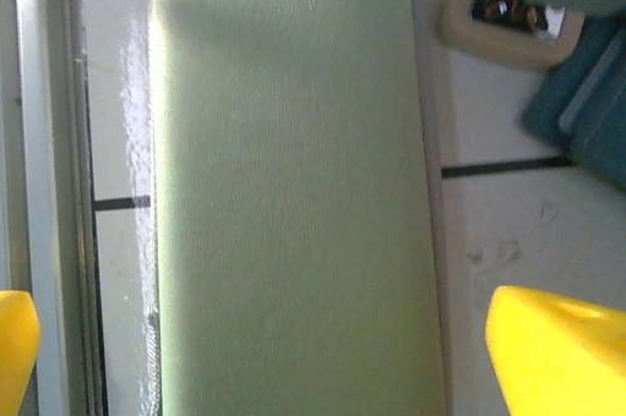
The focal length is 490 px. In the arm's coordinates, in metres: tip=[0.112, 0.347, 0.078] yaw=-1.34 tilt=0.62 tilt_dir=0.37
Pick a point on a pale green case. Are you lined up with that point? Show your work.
Pale green case: pixel (288, 108)
Spot straight below the gripper: (269, 298)
Offset right in the picture ≈ 0.006 m
Offset up in the picture ≈ 0.044 m
Picture right, in the arm's axes = (cos(yaw), sin(yaw)) = (cos(-1.34), sin(-1.34)) = (0.229, -0.973)
Picture up, in the arm's axes = (-sin(yaw), cos(yaw)) = (0.973, 0.229)
Move = offset right · picture right + offset up · picture up = 0.006 · (0.229, -0.973) + 0.044 · (0.973, 0.229) = (0.044, 0.004) m
New position = tip + move = (0.112, 0.347) + (0.044, 0.004) = (0.156, 0.351) m
Distance to move = √(0.044² + 0.004²) = 0.044 m
Lined up (within 0.02 m)? 0.044 ≥ 0.02, so no
